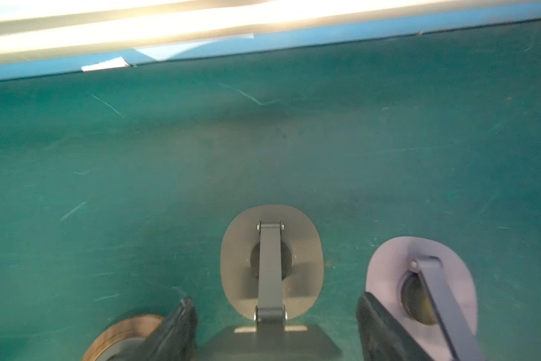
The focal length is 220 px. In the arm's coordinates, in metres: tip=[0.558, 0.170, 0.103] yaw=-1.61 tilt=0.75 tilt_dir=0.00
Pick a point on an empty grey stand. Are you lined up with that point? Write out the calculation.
Empty grey stand: at (271, 272)
Where the gripper would land, going straight down: (272, 288)
Gap right in the image ≈ -0.001 m
Gap up in the image ≈ 0.009 m
Image right, in the arm's axes = (cos(yaw), sin(yaw)) = (cos(-1.61), sin(-1.61)) = (-0.039, -0.999)
Image up, in the arm's axes = (-sin(yaw), cos(yaw)) = (0.999, -0.039)
Move = gap right × image right + gap up × image up = -0.001 × (-0.039, -0.999) + 0.009 × (0.999, -0.039) = (0.009, 0.001) m
Goal = tip + move = (0.558, 0.170) + (0.009, 0.001) = (0.567, 0.171) m
Length of the move = √(0.009² + 0.001²) = 0.009 m
Lined up (within 0.02 m)? 0.009 < 0.02, so yes
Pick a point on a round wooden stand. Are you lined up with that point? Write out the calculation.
Round wooden stand: at (114, 339)
Where the gripper would land, going straight down: (272, 288)
Gap right in the image ≈ -0.116 m
Gap up in the image ≈ -0.036 m
Image right, in the arm's axes = (cos(yaw), sin(yaw)) = (cos(-1.61), sin(-1.61)) = (-0.039, -0.999)
Image up, in the arm's axes = (-sin(yaw), cos(yaw)) = (0.999, -0.039)
Move = gap right × image right + gap up × image up = -0.116 × (-0.039, -0.999) + (-0.036) × (0.999, -0.039) = (-0.031, 0.117) m
Goal = tip + move = (0.558, 0.170) + (-0.031, 0.117) = (0.527, 0.287) m
Length of the move = √((-0.031)² + 0.117²) = 0.121 m
Lined up (within 0.02 m)? 0.121 ≥ 0.02, so no
